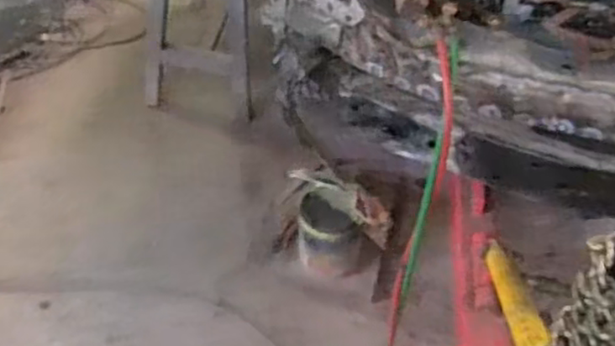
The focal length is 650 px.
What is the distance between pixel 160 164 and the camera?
198.3cm

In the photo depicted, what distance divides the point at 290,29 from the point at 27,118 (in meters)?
1.154

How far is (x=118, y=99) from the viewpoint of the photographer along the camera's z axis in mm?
2068

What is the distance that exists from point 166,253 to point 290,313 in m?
0.358

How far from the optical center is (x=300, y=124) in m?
1.910

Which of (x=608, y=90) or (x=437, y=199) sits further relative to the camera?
(x=437, y=199)

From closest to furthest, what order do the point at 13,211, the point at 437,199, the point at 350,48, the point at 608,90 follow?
the point at 608,90
the point at 350,48
the point at 437,199
the point at 13,211

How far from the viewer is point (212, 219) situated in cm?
175.5

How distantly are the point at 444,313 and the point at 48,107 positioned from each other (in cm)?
136.5

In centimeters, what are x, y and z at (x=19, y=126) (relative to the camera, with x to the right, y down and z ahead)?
(-91.5, -14.7, 201.6)

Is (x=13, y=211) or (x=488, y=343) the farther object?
(x=13, y=211)

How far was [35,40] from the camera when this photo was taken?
2.145 meters

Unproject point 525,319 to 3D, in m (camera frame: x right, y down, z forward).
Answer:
(0.368, 0.247, 1.146)

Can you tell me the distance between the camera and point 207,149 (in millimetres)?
2044

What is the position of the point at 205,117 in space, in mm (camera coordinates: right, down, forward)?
(-323, -177, 2038)

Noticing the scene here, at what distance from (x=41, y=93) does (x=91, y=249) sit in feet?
2.137

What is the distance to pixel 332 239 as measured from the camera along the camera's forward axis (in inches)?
63.40

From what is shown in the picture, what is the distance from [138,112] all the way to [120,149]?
5.51 inches

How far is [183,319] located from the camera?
1568 millimetres

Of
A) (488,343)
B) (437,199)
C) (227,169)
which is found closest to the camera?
(488,343)

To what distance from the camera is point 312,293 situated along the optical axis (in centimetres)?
166.8

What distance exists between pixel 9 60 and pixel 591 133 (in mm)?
1786
